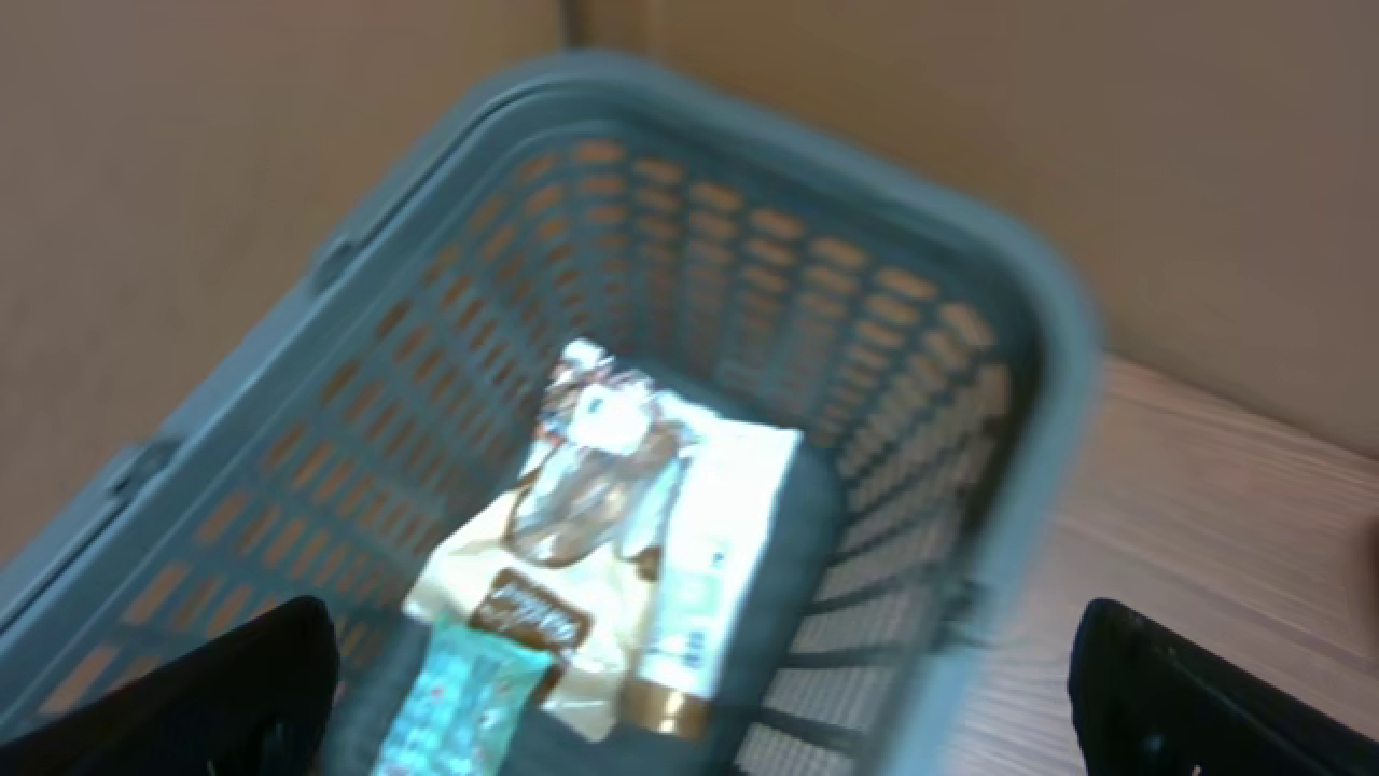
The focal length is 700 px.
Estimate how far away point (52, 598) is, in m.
0.241
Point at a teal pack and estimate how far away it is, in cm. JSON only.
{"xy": [481, 675], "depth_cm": 43.7}
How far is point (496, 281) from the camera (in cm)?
39.7
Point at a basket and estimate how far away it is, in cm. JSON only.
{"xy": [610, 208], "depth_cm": 41.0}
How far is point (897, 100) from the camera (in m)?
0.526
